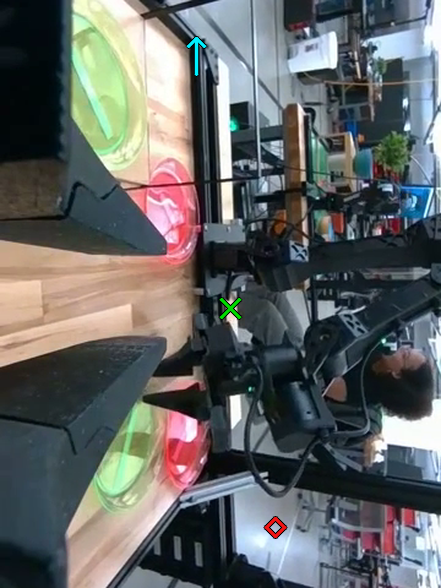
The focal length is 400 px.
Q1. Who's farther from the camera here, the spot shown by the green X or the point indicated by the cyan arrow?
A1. spot shown by the green X

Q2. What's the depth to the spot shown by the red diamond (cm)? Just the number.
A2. 386.1

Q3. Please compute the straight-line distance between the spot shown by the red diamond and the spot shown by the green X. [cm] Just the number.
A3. 377.3

